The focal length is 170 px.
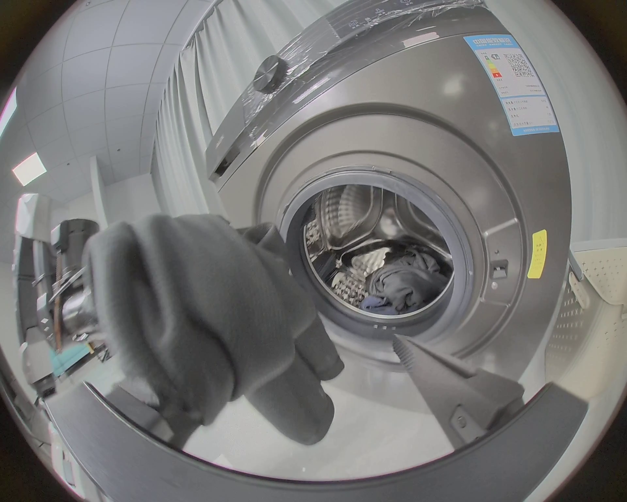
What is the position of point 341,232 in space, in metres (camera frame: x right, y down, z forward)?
(0.095, -0.062, 0.584)

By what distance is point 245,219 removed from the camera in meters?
0.353

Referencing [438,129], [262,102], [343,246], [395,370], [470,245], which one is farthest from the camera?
[343,246]

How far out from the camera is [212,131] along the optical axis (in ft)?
3.173

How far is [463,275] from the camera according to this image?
156 mm

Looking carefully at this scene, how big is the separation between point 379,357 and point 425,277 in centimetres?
19.3

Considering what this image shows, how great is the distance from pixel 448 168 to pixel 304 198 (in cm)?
18.5

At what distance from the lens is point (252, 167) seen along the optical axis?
27.1 centimetres

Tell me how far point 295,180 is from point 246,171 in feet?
0.356

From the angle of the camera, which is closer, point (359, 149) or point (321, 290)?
point (359, 149)

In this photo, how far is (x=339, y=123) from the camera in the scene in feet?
0.556

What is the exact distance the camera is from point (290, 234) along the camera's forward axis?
1.016 feet

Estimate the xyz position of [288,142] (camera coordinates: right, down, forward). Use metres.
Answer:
(-0.037, -0.154, 0.216)

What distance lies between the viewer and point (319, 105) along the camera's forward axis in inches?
6.46

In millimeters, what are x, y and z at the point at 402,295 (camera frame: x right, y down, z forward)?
(182, 91, 320)

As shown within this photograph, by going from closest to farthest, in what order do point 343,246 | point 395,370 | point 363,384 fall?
point 395,370
point 363,384
point 343,246

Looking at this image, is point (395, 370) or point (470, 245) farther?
point (395, 370)

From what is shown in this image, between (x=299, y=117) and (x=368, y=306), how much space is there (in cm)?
40.1

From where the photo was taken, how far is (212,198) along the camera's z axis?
3.697ft

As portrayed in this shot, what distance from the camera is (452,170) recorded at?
130mm

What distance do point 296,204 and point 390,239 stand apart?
0.342 metres

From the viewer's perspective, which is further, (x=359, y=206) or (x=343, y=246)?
(x=343, y=246)

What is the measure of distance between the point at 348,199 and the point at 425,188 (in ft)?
1.212
